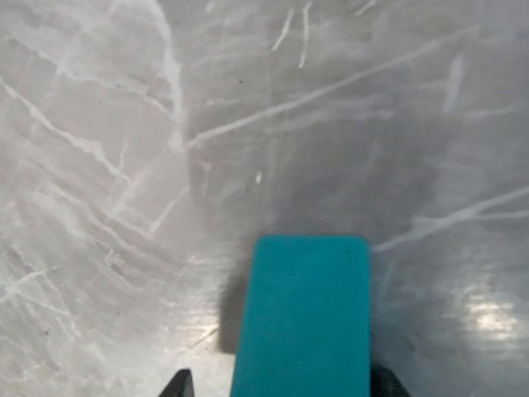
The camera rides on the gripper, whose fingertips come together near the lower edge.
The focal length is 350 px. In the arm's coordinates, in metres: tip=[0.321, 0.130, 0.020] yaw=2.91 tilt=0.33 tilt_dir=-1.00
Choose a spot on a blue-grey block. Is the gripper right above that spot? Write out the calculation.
Blue-grey block: at (303, 358)
Going straight down, the gripper lands at: (286, 365)
Error right in the image ≈ 0.008 m
Error up in the image ≈ 0.017 m
Image right, in the arm's axes = (cos(yaw), sin(yaw)) = (cos(2.91), sin(2.91)) = (-0.973, 0.230)
Image up, in the arm's axes = (-sin(yaw), cos(yaw)) = (-0.230, -0.973)
Move = error right · image right + error up · image up = 0.008 · (-0.973, 0.230) + 0.017 · (-0.230, -0.973) = (-0.012, -0.015) m
Goal = tip + move = (0.321, 0.130) + (-0.012, -0.015) = (0.309, 0.115) m
Distance to move = √((-0.012)² + (-0.015)²) = 0.019 m
Lined up (within 0.02 m)? 0.019 < 0.02, so yes
